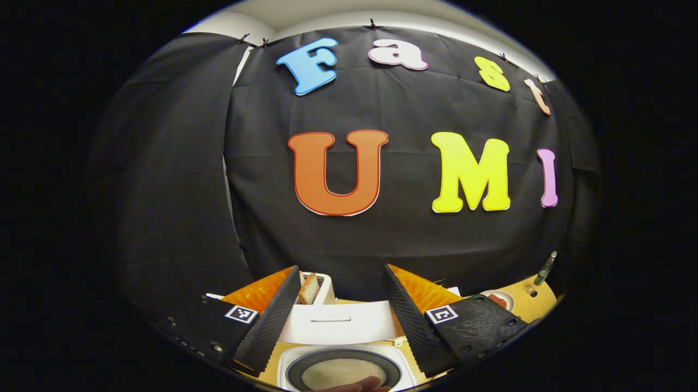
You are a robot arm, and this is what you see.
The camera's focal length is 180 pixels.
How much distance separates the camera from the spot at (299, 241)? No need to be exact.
543 millimetres

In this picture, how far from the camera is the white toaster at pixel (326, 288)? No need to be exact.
388 millimetres

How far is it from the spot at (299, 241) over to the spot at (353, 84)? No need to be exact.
606 millimetres

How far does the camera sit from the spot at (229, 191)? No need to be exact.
532 millimetres

